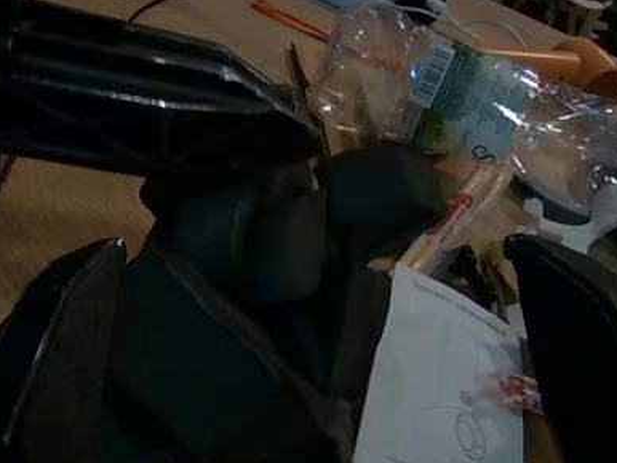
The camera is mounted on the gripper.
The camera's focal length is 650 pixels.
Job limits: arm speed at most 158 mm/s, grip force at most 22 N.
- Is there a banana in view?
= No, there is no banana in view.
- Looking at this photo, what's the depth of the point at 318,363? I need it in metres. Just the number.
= 0.15
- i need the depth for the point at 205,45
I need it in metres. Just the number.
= 0.13
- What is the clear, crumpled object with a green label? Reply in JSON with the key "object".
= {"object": "plastic bottle"}
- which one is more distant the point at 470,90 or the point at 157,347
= point at 470,90
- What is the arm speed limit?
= The arm speed limit is 158 mm/s.
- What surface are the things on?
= They are on a light brown, wood-like surface.
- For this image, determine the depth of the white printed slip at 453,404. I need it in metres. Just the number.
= 0.22
